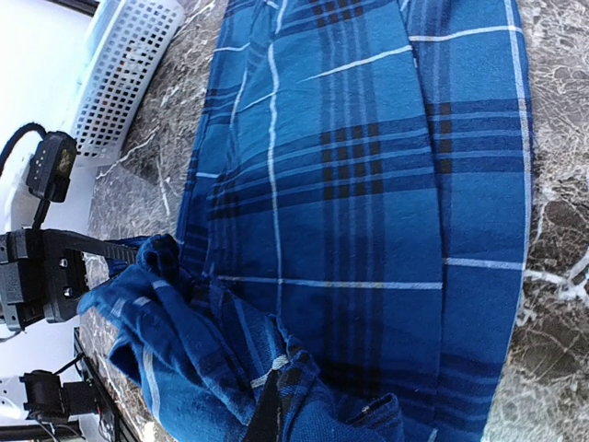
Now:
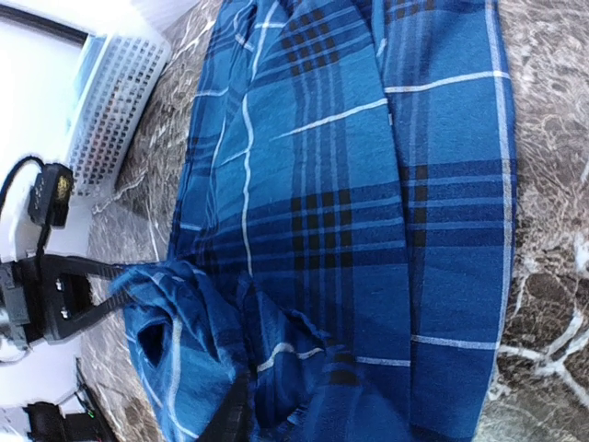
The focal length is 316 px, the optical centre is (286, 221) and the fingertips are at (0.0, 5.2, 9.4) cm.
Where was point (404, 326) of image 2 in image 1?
[435, 248]
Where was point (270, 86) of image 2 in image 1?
[296, 35]
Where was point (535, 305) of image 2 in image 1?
[554, 230]
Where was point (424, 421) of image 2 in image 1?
[456, 346]
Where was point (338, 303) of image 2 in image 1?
[369, 229]
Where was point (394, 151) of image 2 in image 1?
[419, 89]
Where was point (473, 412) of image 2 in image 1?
[504, 335]
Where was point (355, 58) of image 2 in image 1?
[380, 12]
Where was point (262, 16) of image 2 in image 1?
out of view
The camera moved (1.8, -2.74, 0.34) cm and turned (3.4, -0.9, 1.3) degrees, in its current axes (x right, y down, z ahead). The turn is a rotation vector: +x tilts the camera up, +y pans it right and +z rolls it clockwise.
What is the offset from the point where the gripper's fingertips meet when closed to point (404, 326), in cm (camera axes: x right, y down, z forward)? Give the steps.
Same point in image 1: (435, 248)
Lens distortion: too large to triangulate
Depth by eye ~ 12.5 cm
Right of the camera ~ 5.1 cm
Down from the camera ~ 4.5 cm
Offset = (right, down, depth) - fingertips = (5.1, 4.5, 12.5) - (0.0, 5.2, 9.4) = (5.1, -0.7, 3.1) cm
Between the fingers? no
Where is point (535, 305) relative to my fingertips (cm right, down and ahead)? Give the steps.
Same point in image 1: (554, 230)
Lens distortion: too large to triangulate
Depth by eye ~ 10.1 cm
Right of the camera ~ 10.5 cm
Down from the camera ~ 3.5 cm
Offset = (right, down, depth) - fingertips = (10.5, 3.5, 10.1) - (0.0, 5.2, 9.4) = (10.5, -1.7, 0.7) cm
Between the fingers? no
